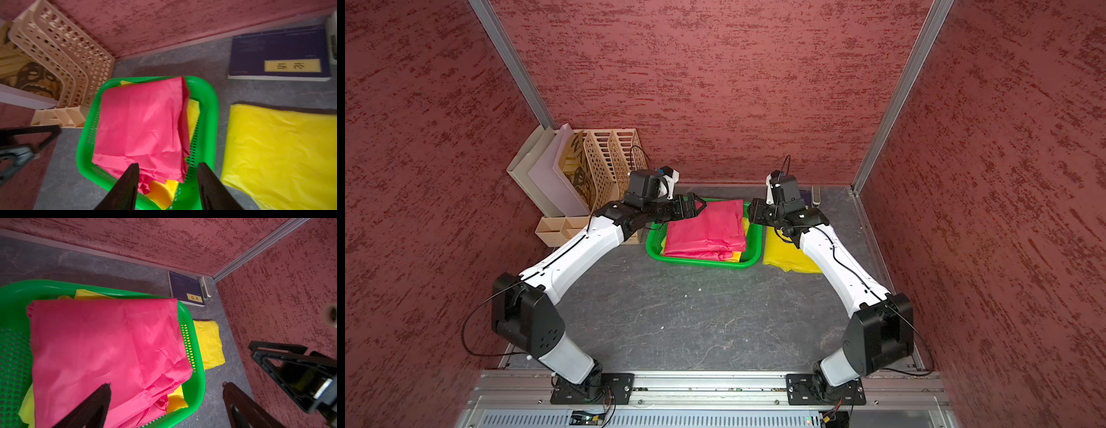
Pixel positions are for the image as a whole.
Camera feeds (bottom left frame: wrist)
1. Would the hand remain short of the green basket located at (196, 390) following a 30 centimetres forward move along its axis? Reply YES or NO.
NO
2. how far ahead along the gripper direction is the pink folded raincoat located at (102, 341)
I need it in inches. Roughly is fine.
4 inches
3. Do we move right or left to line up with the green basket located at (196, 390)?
right
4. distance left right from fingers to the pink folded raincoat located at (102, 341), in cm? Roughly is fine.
10 centimetres left
